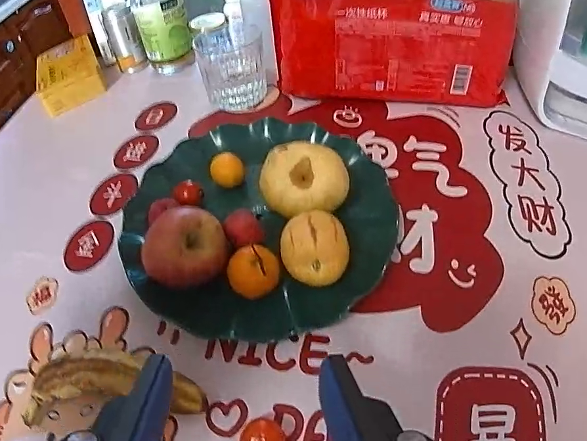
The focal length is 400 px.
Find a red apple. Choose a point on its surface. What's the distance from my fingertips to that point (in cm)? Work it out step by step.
Where the fingertips would meet: pixel (248, 370), depth ≈ 12.9 cm
Red apple: pixel (186, 248), depth ≈ 28.9 cm
Forward = object depth - fingertip depth = 28.9 - 12.9 = 16.0 cm
Right of the fingertips ≈ -4.4 cm
Down from the fingertips ≈ -4.5 cm
Straight-line distance = √(forward² + right² + down²) = √(16.0² + (-4.4)² + (-4.5)²) = 17.2 cm
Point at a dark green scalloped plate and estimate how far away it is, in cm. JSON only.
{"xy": [209, 313], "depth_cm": 30.4}
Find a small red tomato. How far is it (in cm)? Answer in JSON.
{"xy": [260, 440], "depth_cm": 23.8}
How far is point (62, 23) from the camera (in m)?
1.46
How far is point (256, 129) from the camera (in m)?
0.40
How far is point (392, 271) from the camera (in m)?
0.32
